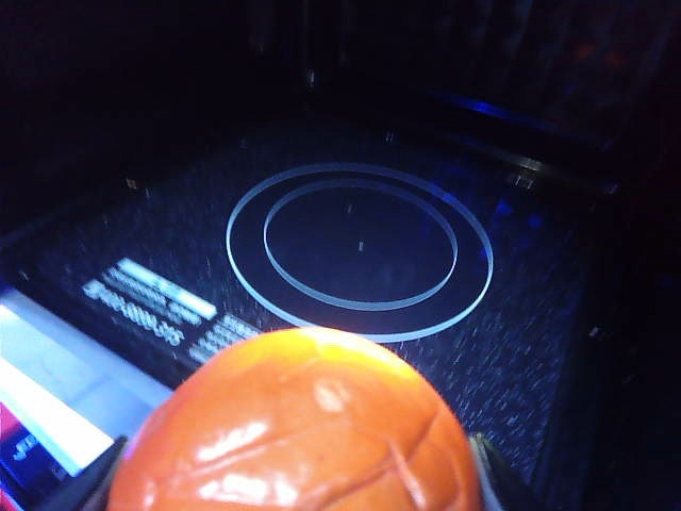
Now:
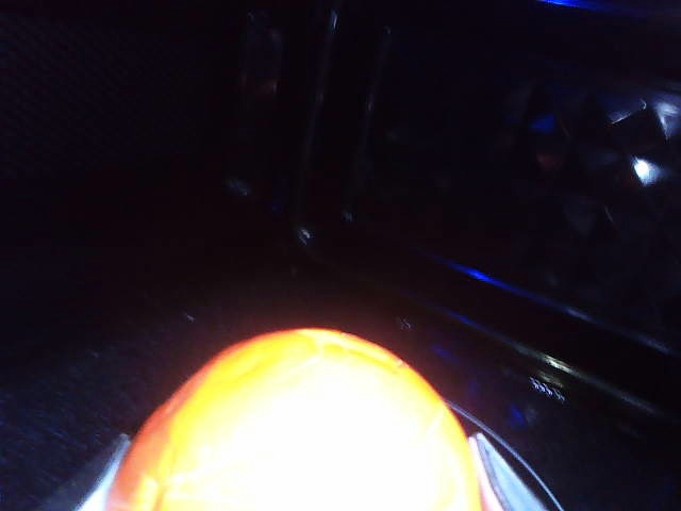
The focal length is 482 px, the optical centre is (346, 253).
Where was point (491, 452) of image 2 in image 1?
on the gripper
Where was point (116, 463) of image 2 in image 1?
on the gripper
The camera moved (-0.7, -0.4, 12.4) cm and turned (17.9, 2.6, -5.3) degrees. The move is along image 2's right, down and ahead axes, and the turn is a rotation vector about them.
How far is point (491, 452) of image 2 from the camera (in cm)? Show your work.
In image 1: it moves with the camera, so can't triangulate
Depth ≈ 9.1 cm
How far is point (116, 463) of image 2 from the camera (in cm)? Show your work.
In image 1: it moves with the camera, so can't triangulate
Depth ≈ 8.6 cm
